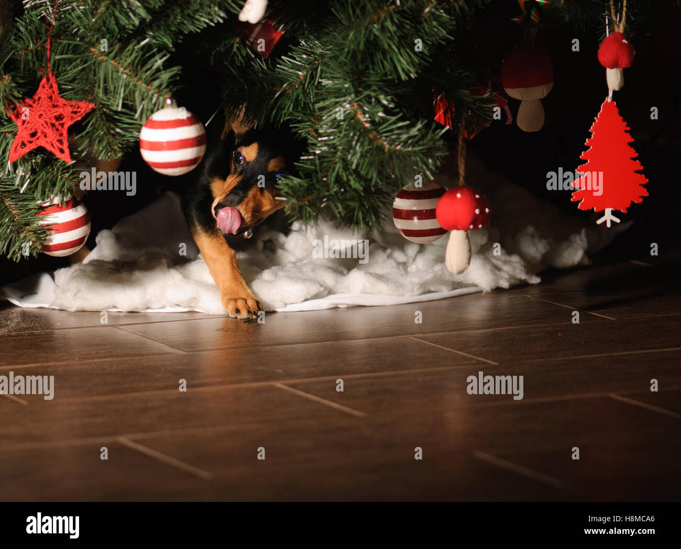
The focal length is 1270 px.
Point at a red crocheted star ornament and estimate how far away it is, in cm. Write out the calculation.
Pixel: (45, 120)
Endpoints: (13, 161), (61, 98)
Size in pixels = sqrt((61 - 13)^2 + (161 - 98)^2) = 79 px
Actual size ≈ 9.3 cm
Distance from the camera = focal length * actual size / size in pixels = 1270 * 9.3 / 79 = 149.5 cm
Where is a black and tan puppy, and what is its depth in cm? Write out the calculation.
Pixel: (233, 204)
Endpoints: (228, 313), (243, 124)
Size in pixels = sqrt((243 - 228)^2 + (313 - 124)^2) = 190 px
Actual size ≈ 26.2 cm
Distance from the camera = focal length * actual size / size in pixels = 1270 * 26.2 / 190 = 175.1 cm
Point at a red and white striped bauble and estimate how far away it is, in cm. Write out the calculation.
Pixel: (172, 141)
Endpoints: (172, 107), (173, 175)
Size in pixels = sqrt((173 - 172)^2 + (175 - 107)^2) = 68 px
Actual size ≈ 7.7 cm
Distance from the camera = focal length * actual size / size in pixels = 1270 * 7.7 / 68 = 143.8 cm
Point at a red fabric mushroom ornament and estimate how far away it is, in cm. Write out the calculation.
Pixel: (460, 222)
Endpoints: (454, 273), (465, 186)
Size in pixels = sqrt((465 - 454)^2 + (273 - 186)^2) = 88 px
Actual size ≈ 10.4 cm
Distance from the camera = focal length * actual size / size in pixels = 1270 * 10.4 / 88 = 150.1 cm
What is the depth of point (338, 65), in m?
1.445
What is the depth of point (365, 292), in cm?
181.1
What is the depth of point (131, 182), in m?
2.075
